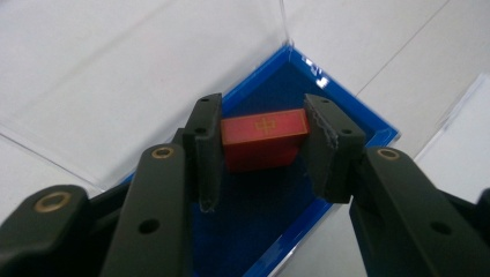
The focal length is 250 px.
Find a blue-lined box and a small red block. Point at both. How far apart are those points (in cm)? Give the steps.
Blue-lined box: pixel (347, 104), depth ≈ 14.2 cm
Small red block: pixel (262, 139), depth ≈ 9.9 cm
Difference across the image ≈ 5.5 cm
Depth difference = 14.2 − 9.9 = 4.3 cm
Straight-line distance = √(difference across the image² + depth difference²) = √(5.5² + 4.3²) = 7.0 cm
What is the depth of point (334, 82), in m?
0.15
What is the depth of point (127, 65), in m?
0.17
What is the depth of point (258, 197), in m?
0.13
